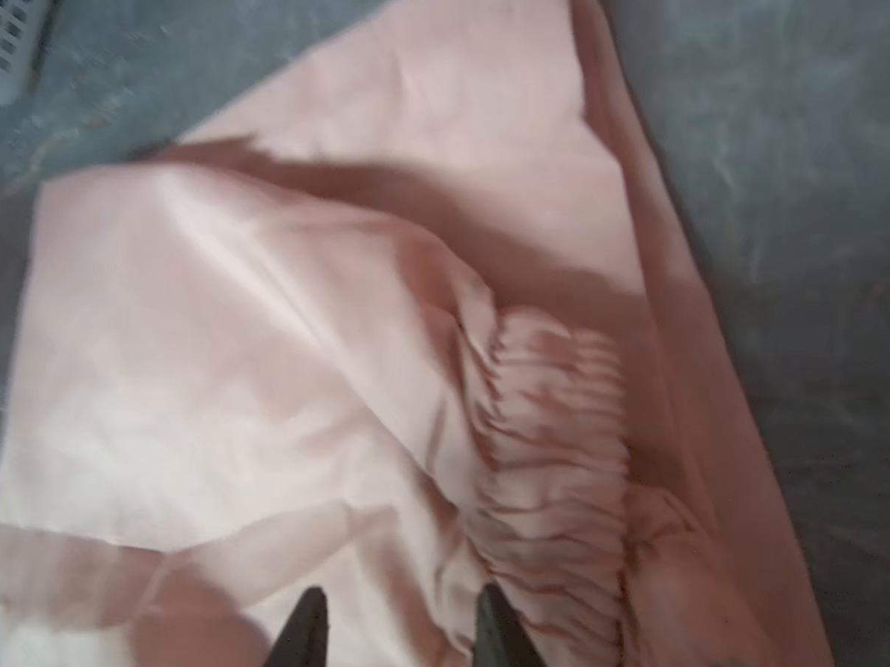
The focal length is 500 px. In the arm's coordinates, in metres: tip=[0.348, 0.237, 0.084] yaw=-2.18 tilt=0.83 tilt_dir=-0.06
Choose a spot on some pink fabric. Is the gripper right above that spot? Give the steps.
Pink fabric: pixel (365, 376)
Going straight down, the gripper lands at: (449, 582)
Offset right in the picture ~ -0.016 m
Offset up in the picture ~ 0.046 m
Picture right, in the arm's axes = (cos(yaw), sin(yaw)) = (cos(-2.18), sin(-2.18)) = (-0.572, -0.820)
Picture up, in the arm's axes = (-sin(yaw), cos(yaw)) = (0.820, -0.572)
Move = offset right * picture right + offset up * picture up = -0.016 * (-0.572, -0.820) + 0.046 * (0.820, -0.572) = (0.047, -0.013) m
Goal = tip + move = (0.348, 0.237) + (0.047, -0.013) = (0.395, 0.224) m
Distance to move = sqrt(0.047**2 + (-0.013)**2) = 0.049 m
Lined up (within 0.02 m)? 0.049 >= 0.02, so no
